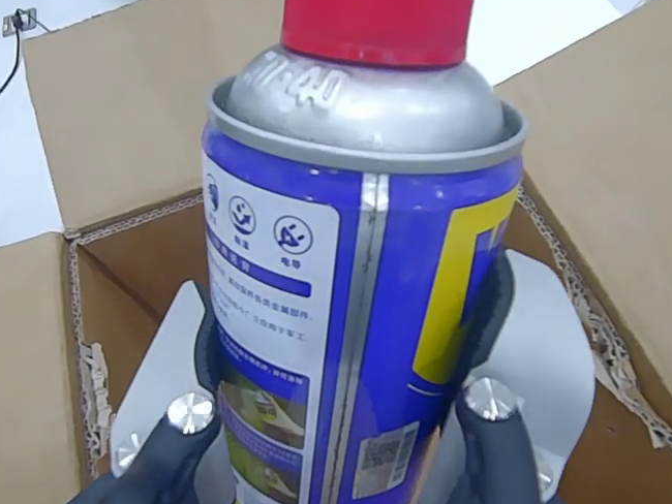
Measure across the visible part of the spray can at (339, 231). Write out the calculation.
Physical span ≈ 5.7 cm
Edges: (205, 221), (502, 244)
Span in the image = √((502 − 205)² + (244 − 221)²) = 298 px
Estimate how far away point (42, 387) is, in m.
0.21
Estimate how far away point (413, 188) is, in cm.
7.9
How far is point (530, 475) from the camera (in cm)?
7.2
